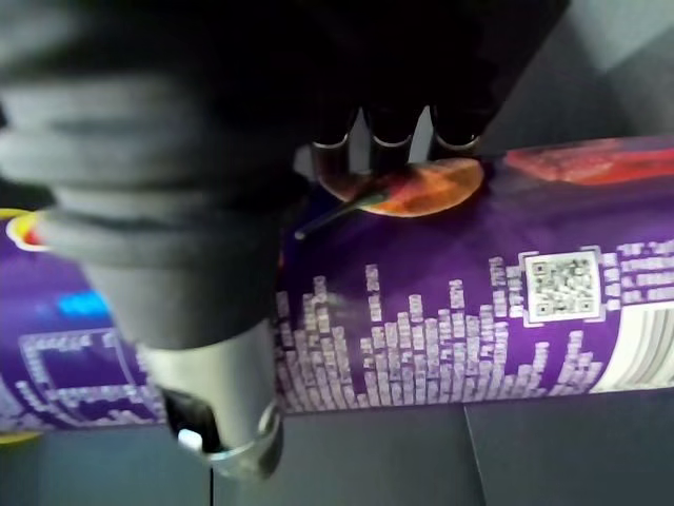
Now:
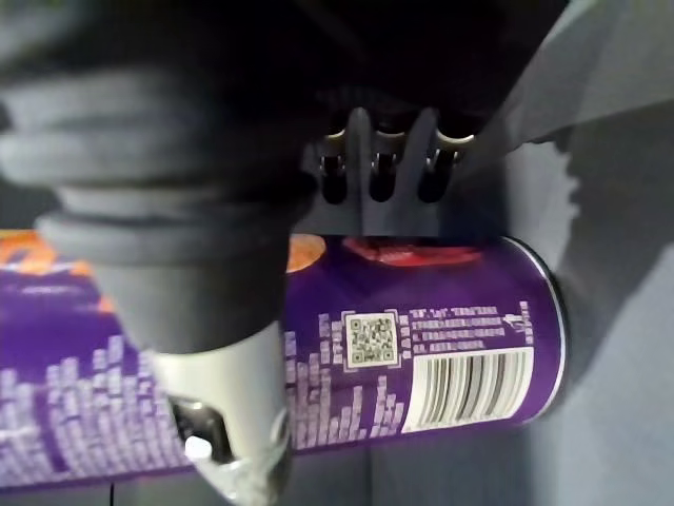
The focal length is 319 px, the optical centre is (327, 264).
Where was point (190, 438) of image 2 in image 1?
on the gripper
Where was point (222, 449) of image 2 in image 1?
on the gripper
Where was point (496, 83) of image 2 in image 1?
on the gripper
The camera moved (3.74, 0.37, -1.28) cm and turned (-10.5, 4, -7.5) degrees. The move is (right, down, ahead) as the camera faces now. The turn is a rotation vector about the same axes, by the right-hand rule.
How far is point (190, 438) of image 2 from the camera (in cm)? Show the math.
In image 1: it moves with the camera, so can't triangulate
Depth ≈ 6.6 cm
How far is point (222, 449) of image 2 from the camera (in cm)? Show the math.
In image 1: it moves with the camera, so can't triangulate
Depth ≈ 6.7 cm
